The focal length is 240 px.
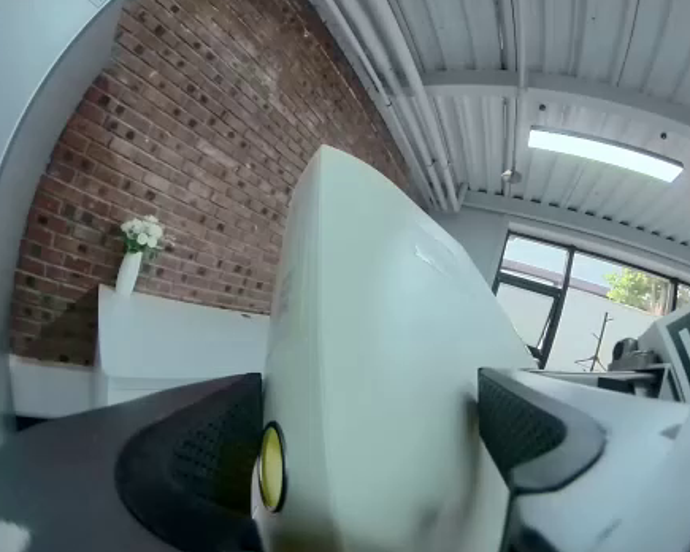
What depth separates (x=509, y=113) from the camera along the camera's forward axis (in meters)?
1.467

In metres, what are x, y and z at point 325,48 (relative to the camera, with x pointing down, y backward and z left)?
(-1.434, -1.160, 0.170)

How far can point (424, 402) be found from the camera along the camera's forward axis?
0.324 ft

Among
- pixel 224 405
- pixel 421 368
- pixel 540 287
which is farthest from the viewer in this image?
pixel 540 287

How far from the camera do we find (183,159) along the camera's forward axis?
89.3 cm

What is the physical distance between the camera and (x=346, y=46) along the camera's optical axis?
1.225 metres

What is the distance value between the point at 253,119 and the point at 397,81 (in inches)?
40.96

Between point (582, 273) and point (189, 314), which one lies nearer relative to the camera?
point (189, 314)

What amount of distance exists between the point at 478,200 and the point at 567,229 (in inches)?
48.27

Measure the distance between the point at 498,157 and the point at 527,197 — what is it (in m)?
0.794

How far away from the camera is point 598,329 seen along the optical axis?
1.983m

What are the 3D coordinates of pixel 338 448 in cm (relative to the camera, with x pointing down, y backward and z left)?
(5.7, -7.1, 0.3)

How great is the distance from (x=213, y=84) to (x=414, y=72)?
119.9 centimetres

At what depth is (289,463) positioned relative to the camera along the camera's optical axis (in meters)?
0.076

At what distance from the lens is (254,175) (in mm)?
1183

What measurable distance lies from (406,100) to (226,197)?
144.5 centimetres

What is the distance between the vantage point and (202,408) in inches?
2.88

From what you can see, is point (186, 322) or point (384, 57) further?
point (384, 57)

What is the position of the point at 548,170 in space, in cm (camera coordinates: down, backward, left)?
(-109.3, -181.7, -208.3)

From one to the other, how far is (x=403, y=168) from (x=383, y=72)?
115.2cm

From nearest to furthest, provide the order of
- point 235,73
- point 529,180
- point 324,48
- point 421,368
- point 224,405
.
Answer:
point 224,405
point 421,368
point 235,73
point 324,48
point 529,180

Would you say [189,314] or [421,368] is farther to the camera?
[189,314]

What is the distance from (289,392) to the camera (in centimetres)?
9.2
